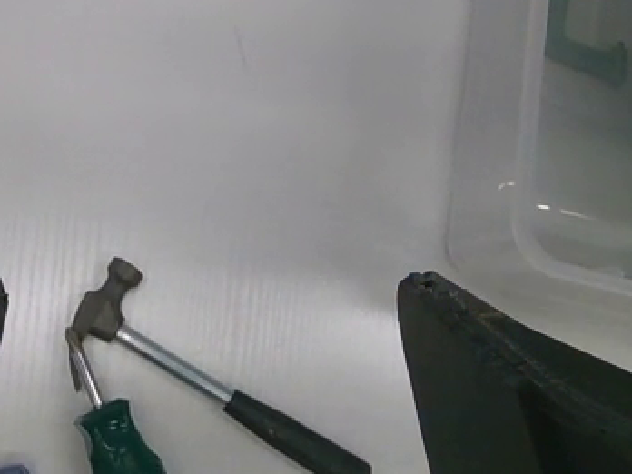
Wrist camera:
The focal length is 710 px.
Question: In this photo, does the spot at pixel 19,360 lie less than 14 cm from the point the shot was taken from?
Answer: Nope

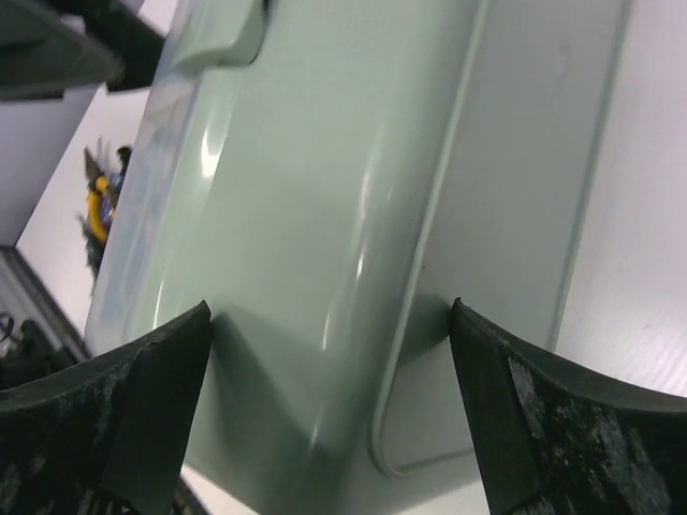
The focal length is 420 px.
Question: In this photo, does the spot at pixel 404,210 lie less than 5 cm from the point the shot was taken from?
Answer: Nope

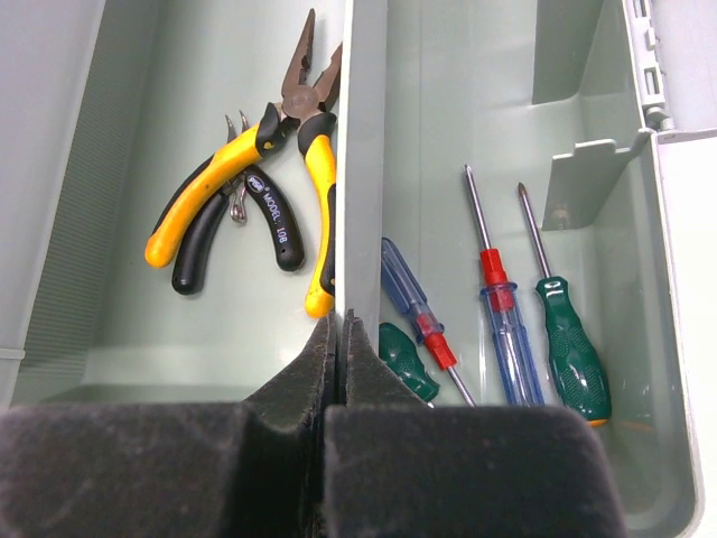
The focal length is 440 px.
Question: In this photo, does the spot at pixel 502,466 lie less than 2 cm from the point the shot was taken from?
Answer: Nope

